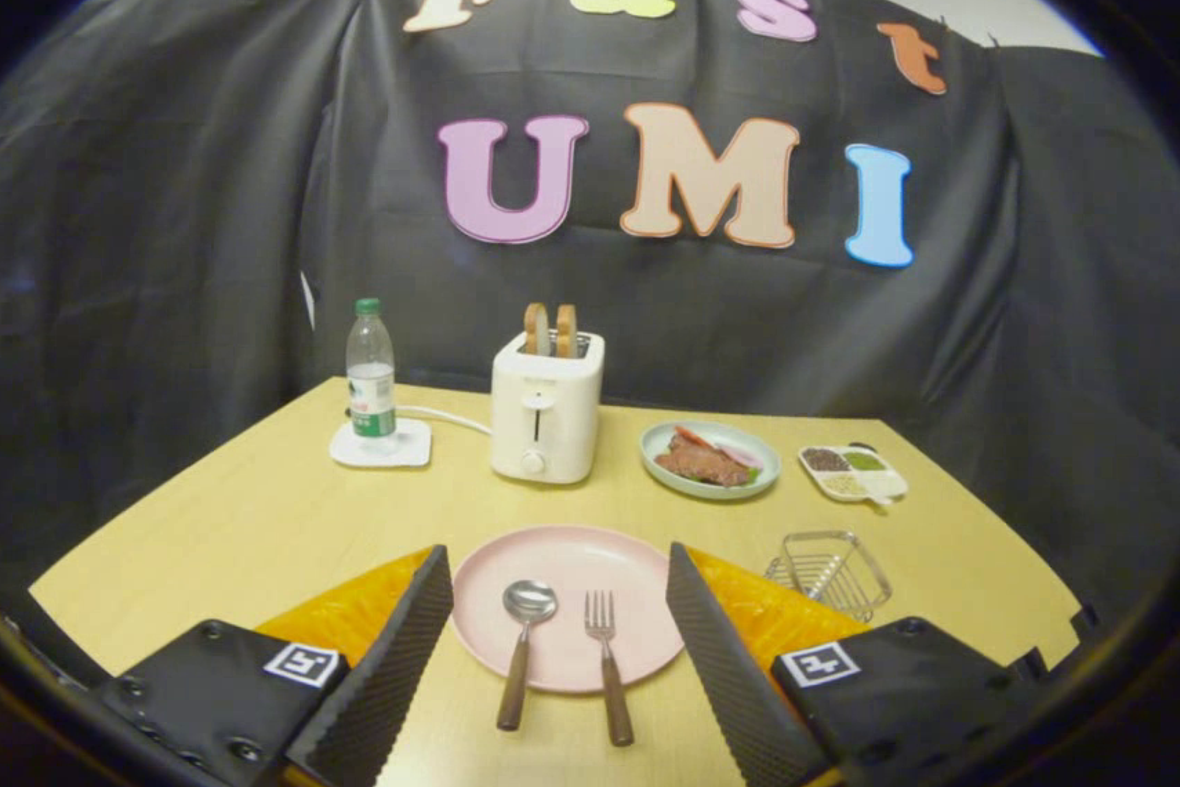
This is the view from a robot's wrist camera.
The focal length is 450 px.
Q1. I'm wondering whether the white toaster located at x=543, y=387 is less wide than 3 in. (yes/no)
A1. no

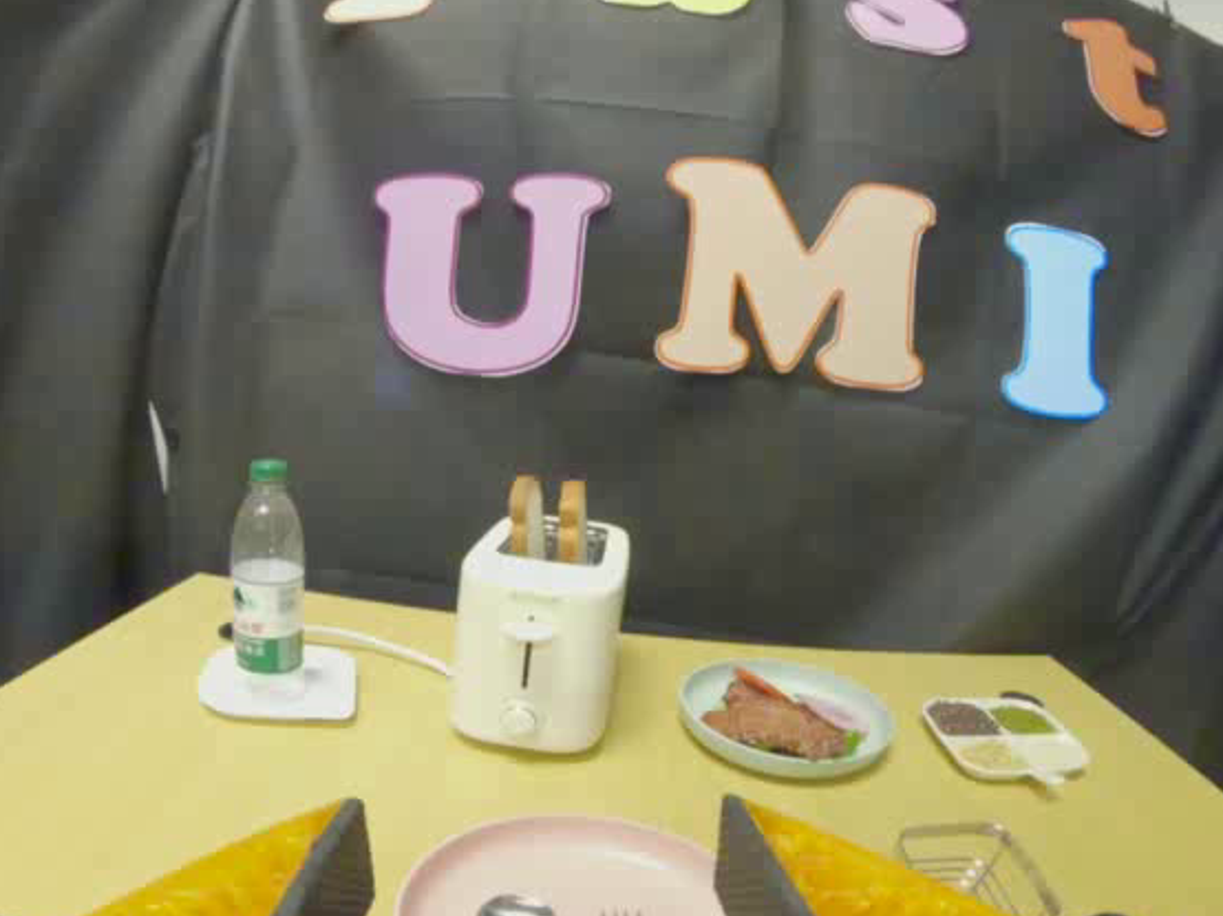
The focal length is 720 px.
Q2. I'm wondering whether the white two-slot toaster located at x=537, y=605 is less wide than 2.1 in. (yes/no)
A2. no

